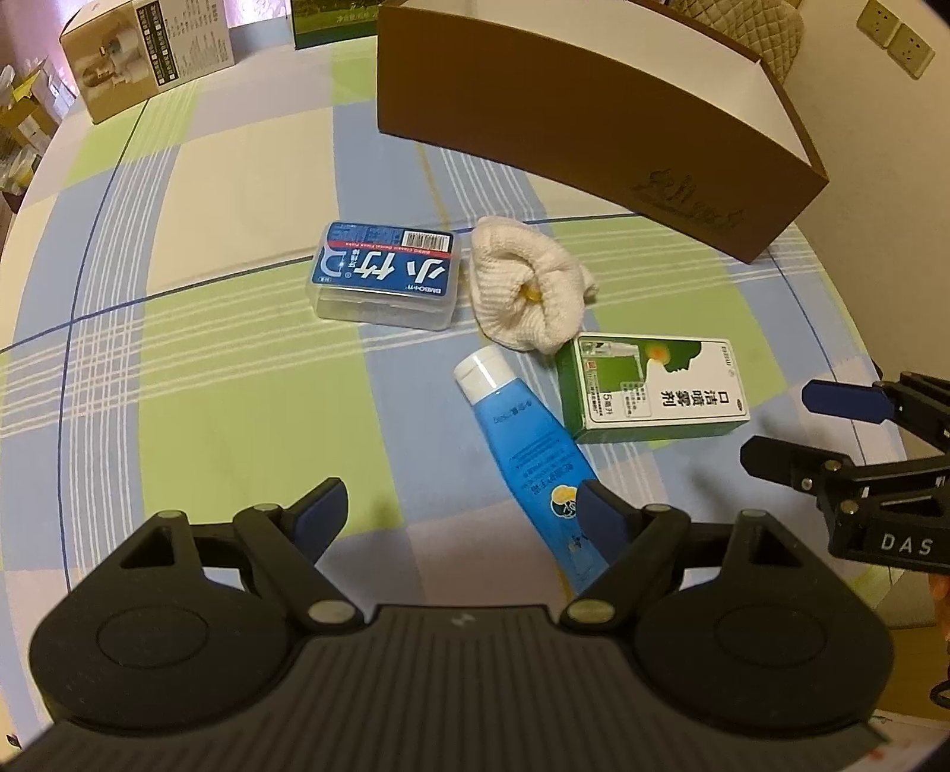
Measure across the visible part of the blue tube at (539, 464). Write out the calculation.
Real size ~ 4.1 cm
Endpoints: (507, 485), (574, 442)
Size in the image = sqrt((574 - 507)**2 + (485 - 442)**2) = 80 px
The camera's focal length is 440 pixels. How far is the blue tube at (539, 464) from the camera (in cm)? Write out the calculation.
Depth = focal length * real size / size in the image = 440 * 4.1 / 80 = 22.5 cm
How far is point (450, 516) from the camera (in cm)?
21.7
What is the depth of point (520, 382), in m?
0.224
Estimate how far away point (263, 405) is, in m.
0.228
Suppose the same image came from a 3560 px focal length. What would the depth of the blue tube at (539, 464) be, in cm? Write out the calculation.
Depth = focal length * real size / size in the image = 3560 * 4.1 / 80 = 182.4 cm
